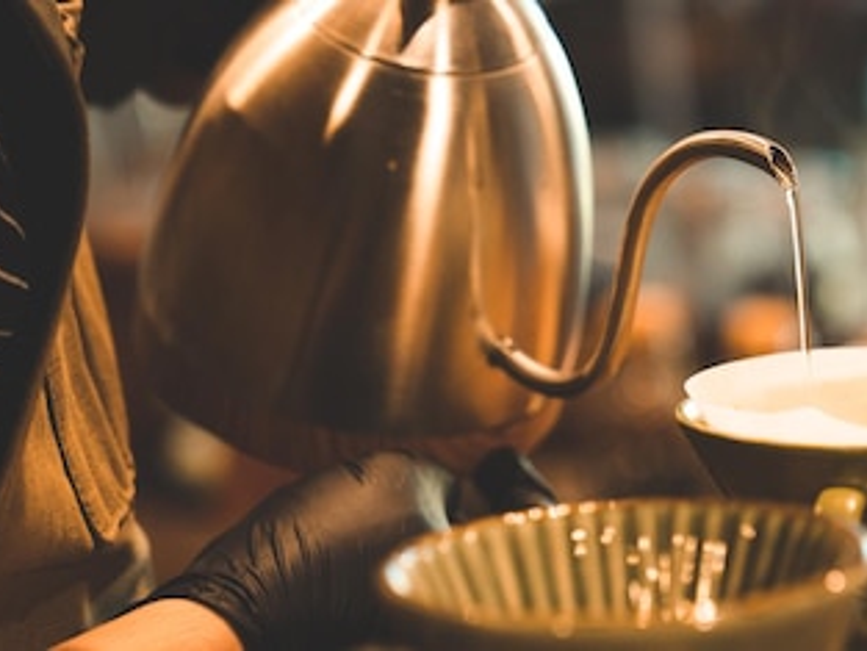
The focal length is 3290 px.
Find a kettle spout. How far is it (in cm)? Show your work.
Position in the image: (635, 256)
Edge pixels: (527, 386), (746, 134)
Apparent span = √((746 - 527)² + (386 - 134)²) = 334 px
Physical span ≈ 9.7 cm
Distance = focal length × physical span / apparent span = 3290 × 9.7 / 334 = 95.5 cm
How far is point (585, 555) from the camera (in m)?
0.789
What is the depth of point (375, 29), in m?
1.010
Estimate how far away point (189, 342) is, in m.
1.035
